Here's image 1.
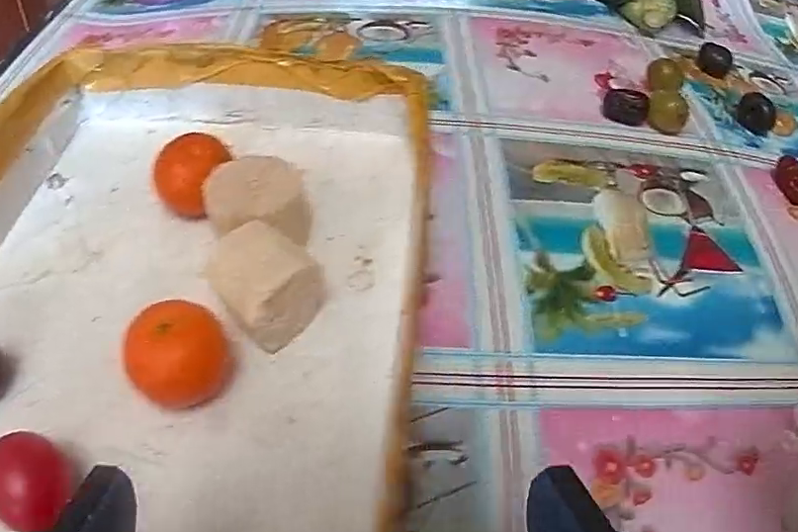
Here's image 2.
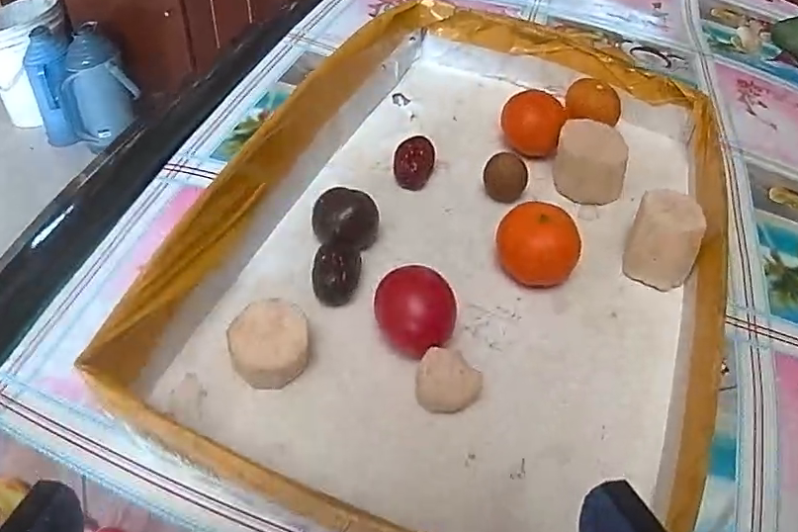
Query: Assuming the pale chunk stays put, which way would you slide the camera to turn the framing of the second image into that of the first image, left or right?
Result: right
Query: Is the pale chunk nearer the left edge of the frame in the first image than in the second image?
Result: yes
